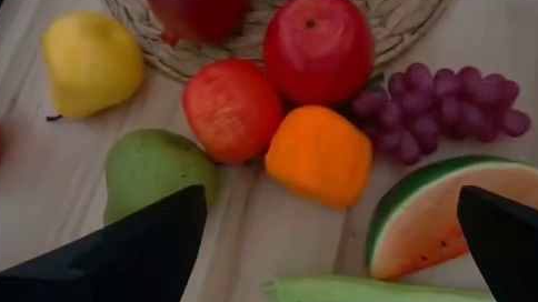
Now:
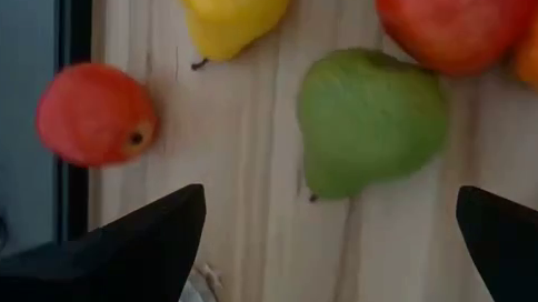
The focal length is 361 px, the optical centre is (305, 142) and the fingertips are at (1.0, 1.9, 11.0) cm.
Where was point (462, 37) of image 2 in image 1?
[220, 135]
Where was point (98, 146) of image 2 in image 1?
out of view
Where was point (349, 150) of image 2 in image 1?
[128, 195]
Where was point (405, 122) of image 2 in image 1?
[168, 183]
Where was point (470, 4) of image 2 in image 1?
[224, 115]
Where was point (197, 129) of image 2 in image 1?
[32, 170]
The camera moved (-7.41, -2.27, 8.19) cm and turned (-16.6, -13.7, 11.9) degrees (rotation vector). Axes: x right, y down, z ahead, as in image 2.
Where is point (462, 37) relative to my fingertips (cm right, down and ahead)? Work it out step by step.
Same point in image 1: (220, 135)
Lens distortion: small
Without the rotation = (220, 135) rotated by (16.6, 13.7, -11.9) degrees = (295, 38)
Shift in x = 295 − 462 = -167 px
Pixels from centre = 295 − 305 = -10 px
Depth = (focal length × move right − pixels from centre × move ahead) ÷ shift = (361 × (-7.41) − (-10) × 8.19) ÷ (-167) = (-2675.01 − (-81.9)) ÷ (-167) = -2593.11 ÷ (-167) = 15.5 cm
Right of the camera = (x − centre x) × depth ÷ focal length = (462 − 305) × 15.5 ÷ 361 = 6.7 cm
Down from the camera = (y − centre y) × depth ÷ focal length = (37 − 142) × 15.5 ÷ 361 = -4.5 cm
Offset = (right, down, depth) − fingertips = (6.7, -4.5, 15.5) − (1.0, 1.9, 11.0) = (5.7, -6.4, 4.5) cm
Between the fingers? no
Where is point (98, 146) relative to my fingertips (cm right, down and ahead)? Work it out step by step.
Same point in image 1: out of view, so can't triangulate
Depth ≈ 23.7 cm
Right of the camera = (x − centre x) × depth ÷ focal length = (98 − 305) × 23.7 ÷ 361 = -13.6 cm
Down from the camera = (y − centre y) × depth ÷ focal length = (146 − 142) × 23.7 ÷ 361 = 0.3 cm
Offset = (right, down, depth) − fingertips = (-13.6, 0.3, 23.7) − (1.0, 1.9, 11.0) = (-14.6, -1.6, 12.7) cm
Between the fingers? no
